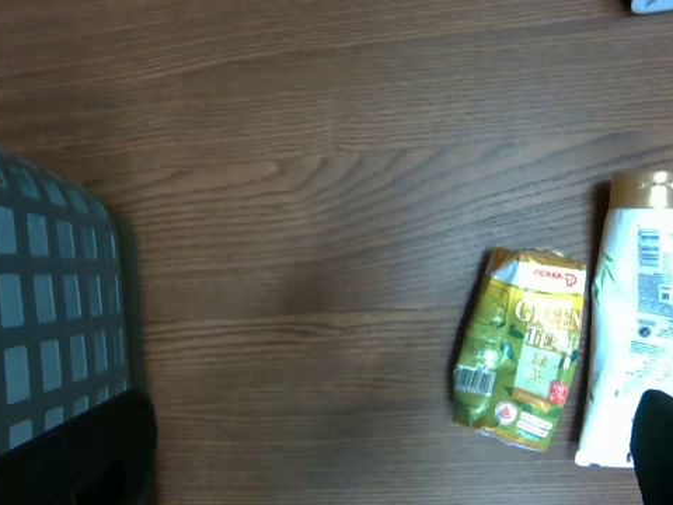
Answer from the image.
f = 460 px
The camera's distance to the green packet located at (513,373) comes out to 31 cm.
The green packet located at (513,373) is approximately 7 cm in width.
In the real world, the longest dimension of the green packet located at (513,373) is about 13 cm.
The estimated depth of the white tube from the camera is 31 cm.
